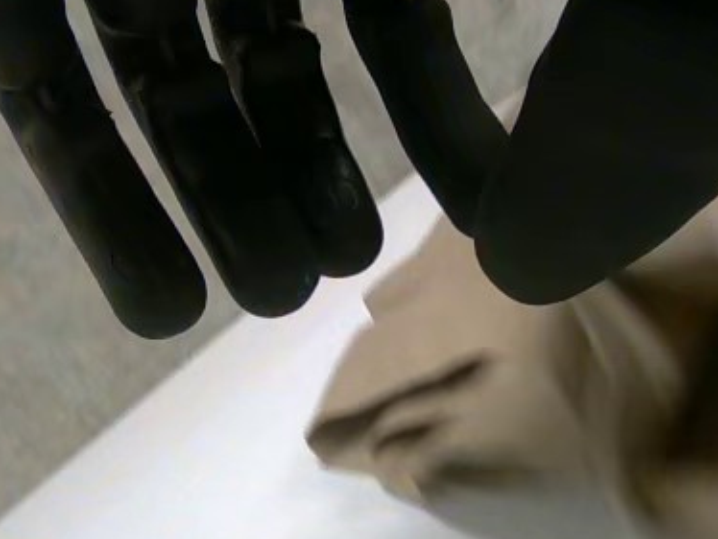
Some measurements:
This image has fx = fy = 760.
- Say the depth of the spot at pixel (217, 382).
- 59.9cm
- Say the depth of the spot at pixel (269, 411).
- 50.6cm
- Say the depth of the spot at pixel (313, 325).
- 57.6cm
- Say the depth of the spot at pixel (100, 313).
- 64.9cm
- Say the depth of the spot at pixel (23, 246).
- 62.3cm
